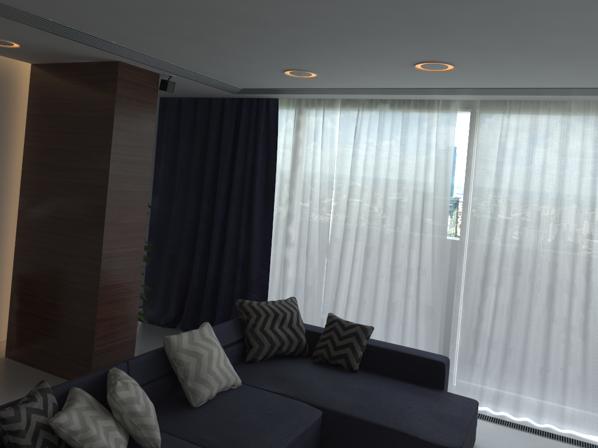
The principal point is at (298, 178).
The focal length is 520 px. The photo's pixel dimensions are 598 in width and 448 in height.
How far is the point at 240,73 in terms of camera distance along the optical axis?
13.4ft

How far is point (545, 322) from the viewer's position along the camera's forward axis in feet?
13.3

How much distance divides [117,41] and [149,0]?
1.01 meters

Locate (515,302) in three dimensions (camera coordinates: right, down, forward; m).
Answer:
(1.74, 1.00, 4.15)

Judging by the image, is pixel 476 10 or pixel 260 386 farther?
pixel 260 386

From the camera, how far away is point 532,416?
4.09 meters

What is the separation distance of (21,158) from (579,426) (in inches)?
201

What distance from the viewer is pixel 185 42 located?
323 centimetres

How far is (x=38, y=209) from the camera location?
4.34 meters

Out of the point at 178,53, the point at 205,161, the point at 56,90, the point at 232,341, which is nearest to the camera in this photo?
the point at 178,53

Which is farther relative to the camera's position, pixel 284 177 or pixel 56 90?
pixel 284 177

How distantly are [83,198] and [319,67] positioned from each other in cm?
214

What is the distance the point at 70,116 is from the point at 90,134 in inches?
11.3

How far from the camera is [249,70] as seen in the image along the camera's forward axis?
12.9 ft

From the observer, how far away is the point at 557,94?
3.80 meters

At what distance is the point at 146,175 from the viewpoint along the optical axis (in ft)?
14.3

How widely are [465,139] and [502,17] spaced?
93.6 inches

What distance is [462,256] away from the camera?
449 centimetres

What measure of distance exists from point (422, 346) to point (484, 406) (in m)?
0.67

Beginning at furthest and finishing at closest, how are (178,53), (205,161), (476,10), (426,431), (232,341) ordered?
(205,161) → (232,341) → (178,53) → (426,431) → (476,10)

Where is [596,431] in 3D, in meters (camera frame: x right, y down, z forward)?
(2.24, 1.91, 3.89)

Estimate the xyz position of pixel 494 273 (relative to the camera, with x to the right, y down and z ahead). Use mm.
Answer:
(1627, 797, 4285)

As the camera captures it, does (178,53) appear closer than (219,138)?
Yes
